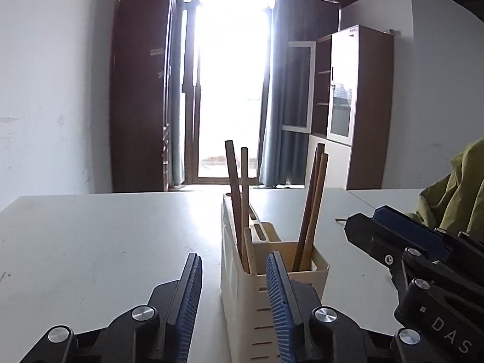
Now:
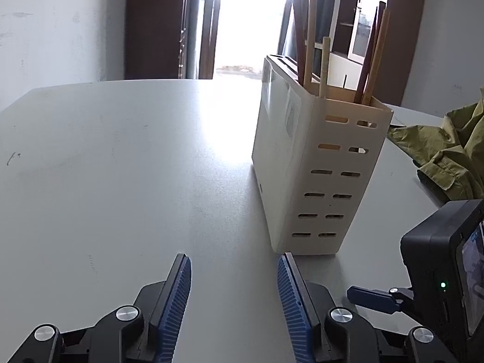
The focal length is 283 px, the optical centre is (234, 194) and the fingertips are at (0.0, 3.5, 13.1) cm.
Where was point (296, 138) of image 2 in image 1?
[238, 301]
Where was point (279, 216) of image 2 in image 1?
[236, 355]
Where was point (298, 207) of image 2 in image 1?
[249, 353]
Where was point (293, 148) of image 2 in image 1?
[237, 307]
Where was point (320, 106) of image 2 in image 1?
[252, 281]
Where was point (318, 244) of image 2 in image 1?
out of view
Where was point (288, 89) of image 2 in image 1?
[232, 252]
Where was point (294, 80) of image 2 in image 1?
[236, 247]
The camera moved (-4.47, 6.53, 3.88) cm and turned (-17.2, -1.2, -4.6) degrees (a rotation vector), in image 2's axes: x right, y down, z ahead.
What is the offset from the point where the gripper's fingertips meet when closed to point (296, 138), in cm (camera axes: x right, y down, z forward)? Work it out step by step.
Same point in image 1: (238, 301)
Lens distortion: too large to triangulate
Depth ≈ 21.6 cm
Right of the camera ≈ 4.9 cm
Down from the camera ≈ -4.4 cm
Offset = (right, down, depth) - fingertips = (4.9, -4.4, 21.6) - (0.0, 3.5, 13.1) = (4.9, -7.9, 8.5) cm
Between the fingers? no
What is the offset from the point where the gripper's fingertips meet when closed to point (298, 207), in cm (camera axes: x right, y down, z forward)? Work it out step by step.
Same point in image 1: (249, 353)
Lens distortion: large, but it has little effect on this depth
With the camera's turn undone = (249, 353) rotated by (17.2, 1.2, 4.6) degrees = (245, 256)
Disparity in x = 245 - 298 = -53 px
Pixels from centre = 245 - 234 = 11 px
Depth = (focal length * move right - pixels from centre * move ahead) / disparity = (283 * (-4.47) - 11 * 3.88) / (-53) = (-1265.01 - 42.68) / (-53) = -1307.69 / (-53) = 24.7 cm
Right of the camera ≈ 5.8 cm
Down from the camera ≈ 1.1 cm
Offset = (right, down, depth) - fingertips = (5.8, 1.1, 24.7) - (0.0, 3.5, 13.1) = (5.8, -2.4, 11.6) cm
Between the fingers? no
